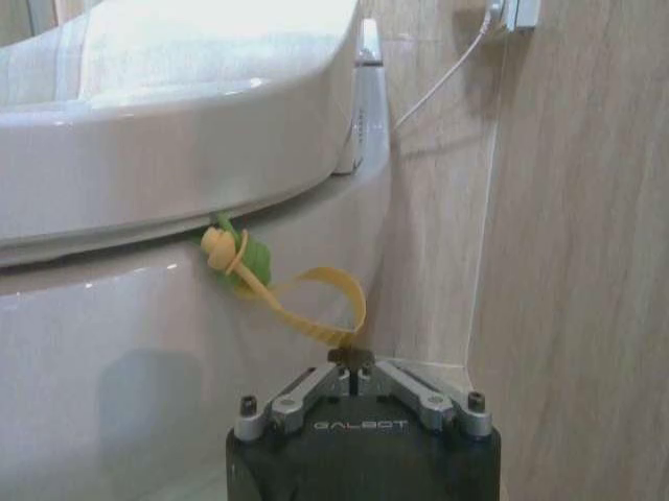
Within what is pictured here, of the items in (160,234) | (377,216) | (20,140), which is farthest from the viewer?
(377,216)

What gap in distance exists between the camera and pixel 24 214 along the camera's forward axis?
15.3 cm

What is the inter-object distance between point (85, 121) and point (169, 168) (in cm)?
3.8

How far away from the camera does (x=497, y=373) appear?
611 millimetres

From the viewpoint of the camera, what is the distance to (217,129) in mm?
194

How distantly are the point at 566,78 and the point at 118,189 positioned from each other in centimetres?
53.6

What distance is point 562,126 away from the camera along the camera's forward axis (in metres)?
0.46

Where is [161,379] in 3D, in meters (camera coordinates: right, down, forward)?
(-0.108, 0.057, 0.205)

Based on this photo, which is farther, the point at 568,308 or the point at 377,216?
the point at 377,216

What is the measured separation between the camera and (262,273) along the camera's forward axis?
22.7 centimetres

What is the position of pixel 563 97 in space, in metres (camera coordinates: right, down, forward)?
(0.307, -0.162, 0.461)

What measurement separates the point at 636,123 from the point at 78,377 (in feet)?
1.56

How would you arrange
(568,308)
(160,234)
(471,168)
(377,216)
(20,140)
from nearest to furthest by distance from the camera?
(20,140) < (160,234) < (568,308) < (377,216) < (471,168)

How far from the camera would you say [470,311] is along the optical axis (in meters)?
0.77

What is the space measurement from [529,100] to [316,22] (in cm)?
39.8

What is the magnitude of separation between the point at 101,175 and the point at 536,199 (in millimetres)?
548

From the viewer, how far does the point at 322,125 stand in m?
0.30

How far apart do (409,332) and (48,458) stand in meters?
0.70

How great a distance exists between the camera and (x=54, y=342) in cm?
17.6

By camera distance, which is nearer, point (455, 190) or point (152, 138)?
point (152, 138)

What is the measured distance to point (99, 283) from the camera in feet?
0.59

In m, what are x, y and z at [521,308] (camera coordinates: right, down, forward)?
(0.290, 0.064, 0.540)

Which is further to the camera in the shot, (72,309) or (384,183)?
(384,183)
